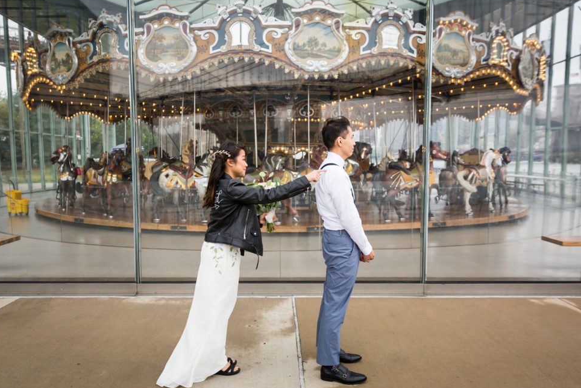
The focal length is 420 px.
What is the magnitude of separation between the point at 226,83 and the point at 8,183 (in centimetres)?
353

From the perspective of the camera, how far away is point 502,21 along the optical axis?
6.14 meters

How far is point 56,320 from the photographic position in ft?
12.7

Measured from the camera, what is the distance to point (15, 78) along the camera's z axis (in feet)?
18.3

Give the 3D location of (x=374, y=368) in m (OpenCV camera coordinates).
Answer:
(0.60, 1.23, 2.99)

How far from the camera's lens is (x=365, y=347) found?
3.32 m

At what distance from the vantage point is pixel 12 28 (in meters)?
5.44

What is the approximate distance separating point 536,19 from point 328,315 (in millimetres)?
5505

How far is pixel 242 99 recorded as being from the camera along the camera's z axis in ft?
25.6

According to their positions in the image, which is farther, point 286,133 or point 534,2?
point 286,133

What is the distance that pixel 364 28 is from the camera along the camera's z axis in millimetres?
5684

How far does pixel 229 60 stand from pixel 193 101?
7.03 feet

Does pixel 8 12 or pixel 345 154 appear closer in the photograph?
pixel 345 154

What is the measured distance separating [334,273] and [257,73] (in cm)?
479

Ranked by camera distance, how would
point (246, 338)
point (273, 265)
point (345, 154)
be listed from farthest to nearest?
point (273, 265)
point (246, 338)
point (345, 154)

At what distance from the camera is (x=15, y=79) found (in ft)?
18.3

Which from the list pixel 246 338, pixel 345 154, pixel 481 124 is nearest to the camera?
pixel 345 154

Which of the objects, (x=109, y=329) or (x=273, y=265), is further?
(x=273, y=265)

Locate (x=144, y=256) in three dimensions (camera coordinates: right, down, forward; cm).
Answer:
(-180, 77, 523)

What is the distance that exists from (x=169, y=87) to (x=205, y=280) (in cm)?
459

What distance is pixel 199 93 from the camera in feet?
25.5

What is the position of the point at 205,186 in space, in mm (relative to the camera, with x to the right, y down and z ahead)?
(-1537, -142, 7689)

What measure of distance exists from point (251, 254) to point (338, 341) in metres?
3.00
